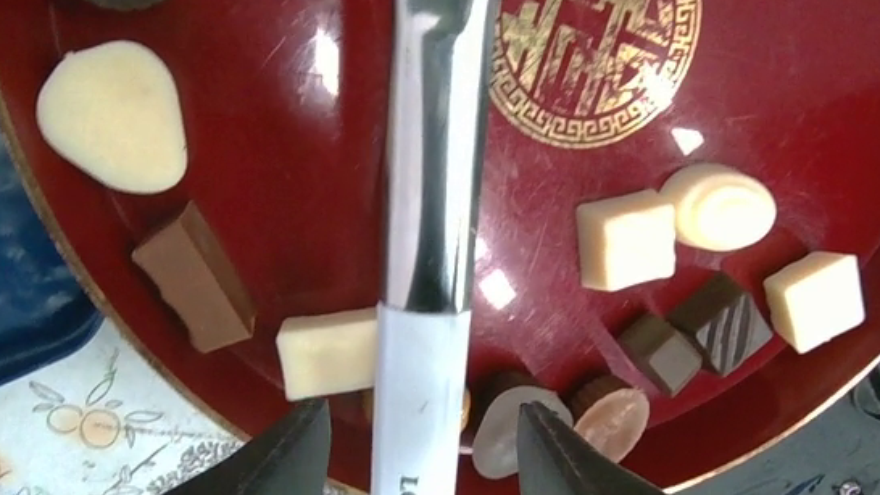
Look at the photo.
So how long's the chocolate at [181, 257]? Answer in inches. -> 1.4 inches
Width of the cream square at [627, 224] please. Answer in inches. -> 1.1 inches
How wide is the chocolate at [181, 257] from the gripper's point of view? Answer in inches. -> 0.8 inches
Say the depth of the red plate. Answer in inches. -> 8.6 inches
